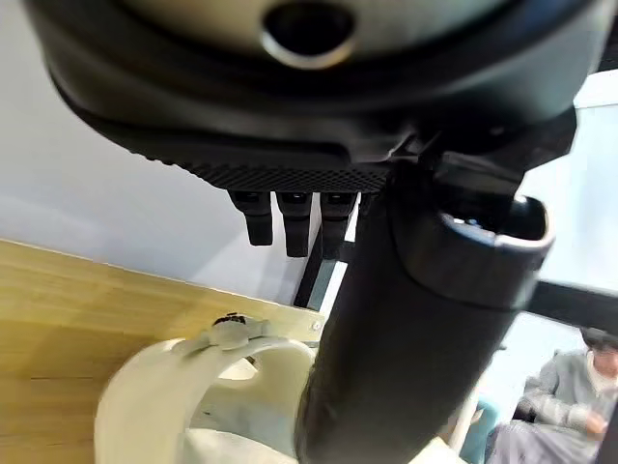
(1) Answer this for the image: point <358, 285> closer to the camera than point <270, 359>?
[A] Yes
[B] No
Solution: A
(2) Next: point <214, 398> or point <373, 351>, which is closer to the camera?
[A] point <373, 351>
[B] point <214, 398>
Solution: A
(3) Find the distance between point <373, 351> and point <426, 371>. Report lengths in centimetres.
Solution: 1.2 cm
